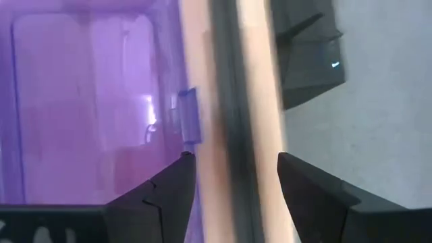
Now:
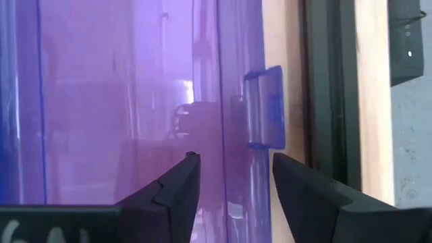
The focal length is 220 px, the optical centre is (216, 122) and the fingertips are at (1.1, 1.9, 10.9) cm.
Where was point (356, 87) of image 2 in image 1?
[247, 99]
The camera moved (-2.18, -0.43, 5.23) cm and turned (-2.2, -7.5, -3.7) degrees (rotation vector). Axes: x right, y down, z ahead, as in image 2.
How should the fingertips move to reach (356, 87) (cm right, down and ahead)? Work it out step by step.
Same point in image 1: (247, 99)
Lens distortion: small
Without the rotation = (247, 99) rotated by (2.2, 7.5, 3.7) degrees = (279, 93)
Disparity in x = 279 - 356 = -77 px
Pixels from centre = 279 - 216 = 63 px
Depth = (focal length * move right - pixels from centre * move ahead) / disparity = (220 * (-2.18) - 63 * 5.23) / (-77) = (-479.6 - 329.49) / (-77) = -809.09 / (-77) = 10.5 cm
Right of the camera = (x - centre x) * depth / focal length = (356 - 216) * 10.5 / 220 = 6.7 cm
Down from the camera = (y - centre y) * depth / focal length = (87 - 122) * 10.5 / 220 = -1.7 cm
From the fingertips = (right, down, depth) - fingertips = (6.7, -1.7, 10.5) - (1.1, 1.9, 10.9) = (5.6, -3.6, -0.4) cm
Between the fingers? no
